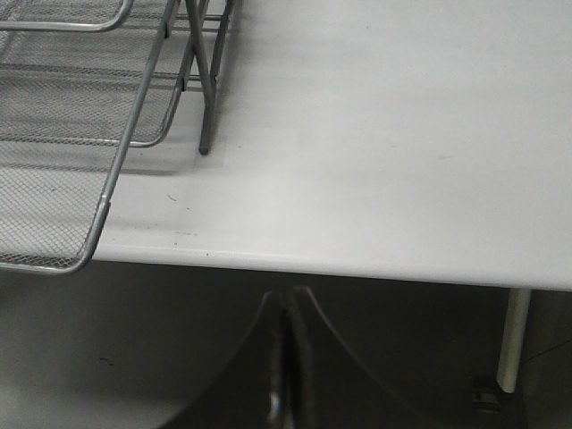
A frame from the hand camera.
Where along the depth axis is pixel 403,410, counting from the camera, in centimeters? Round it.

6 cm.

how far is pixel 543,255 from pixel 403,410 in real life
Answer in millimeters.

388 mm.

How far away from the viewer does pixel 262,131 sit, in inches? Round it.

18 in.

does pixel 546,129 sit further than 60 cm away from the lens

No.

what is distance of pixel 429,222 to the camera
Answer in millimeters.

408 mm.

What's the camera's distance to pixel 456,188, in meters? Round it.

0.42 m.

